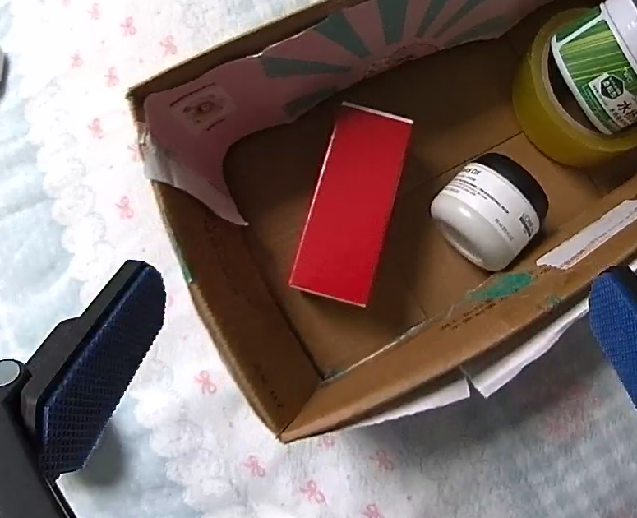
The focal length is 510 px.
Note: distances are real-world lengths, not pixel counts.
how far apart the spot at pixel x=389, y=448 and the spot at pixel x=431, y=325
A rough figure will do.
3 inches
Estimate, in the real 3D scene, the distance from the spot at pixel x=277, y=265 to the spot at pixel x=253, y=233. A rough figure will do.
1 inch
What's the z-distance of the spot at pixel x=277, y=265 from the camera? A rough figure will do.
12 inches
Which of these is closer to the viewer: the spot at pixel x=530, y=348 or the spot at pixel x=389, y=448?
the spot at pixel x=530, y=348
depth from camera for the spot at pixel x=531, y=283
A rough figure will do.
9 inches
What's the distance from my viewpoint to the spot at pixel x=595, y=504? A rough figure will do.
11 inches
